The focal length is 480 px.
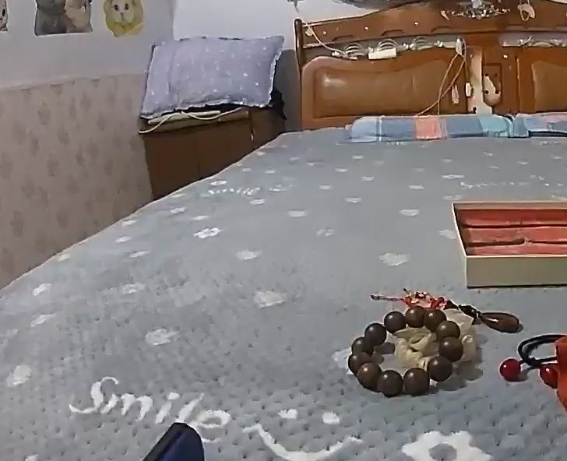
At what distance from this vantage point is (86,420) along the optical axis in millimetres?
333

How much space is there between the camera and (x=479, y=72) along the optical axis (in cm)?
200.4

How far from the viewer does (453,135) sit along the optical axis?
1.696 metres

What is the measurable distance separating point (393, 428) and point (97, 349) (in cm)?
30.8

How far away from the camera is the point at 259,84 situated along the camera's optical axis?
7.104 feet

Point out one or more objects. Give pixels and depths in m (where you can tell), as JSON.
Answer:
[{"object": "brown bead bracelet", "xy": [407, 359]}, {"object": "wooden headboard", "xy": [477, 69], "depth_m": 2.005}, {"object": "nightstand", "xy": [197, 147], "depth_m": 2.238}]

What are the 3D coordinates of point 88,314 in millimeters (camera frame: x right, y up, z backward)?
(-238, -92, -539)

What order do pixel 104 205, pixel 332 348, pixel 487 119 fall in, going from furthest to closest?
pixel 104 205
pixel 487 119
pixel 332 348

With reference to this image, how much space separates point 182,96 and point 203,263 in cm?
174.6

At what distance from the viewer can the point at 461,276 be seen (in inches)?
20.37

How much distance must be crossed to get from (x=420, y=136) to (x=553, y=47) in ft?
3.063

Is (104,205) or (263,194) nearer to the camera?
(263,194)

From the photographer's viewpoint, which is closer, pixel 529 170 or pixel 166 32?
pixel 529 170

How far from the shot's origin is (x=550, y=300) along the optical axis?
0.429m

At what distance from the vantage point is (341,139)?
1867 mm

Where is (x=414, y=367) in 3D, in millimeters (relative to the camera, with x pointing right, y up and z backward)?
(102, -107, -357)

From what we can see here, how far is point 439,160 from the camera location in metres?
1.261

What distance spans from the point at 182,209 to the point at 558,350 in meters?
0.867
